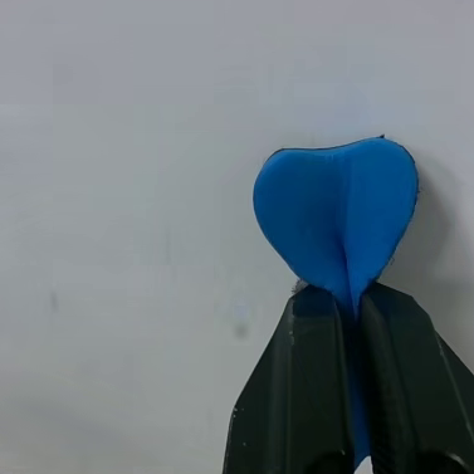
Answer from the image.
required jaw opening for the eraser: 28mm
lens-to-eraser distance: 92mm
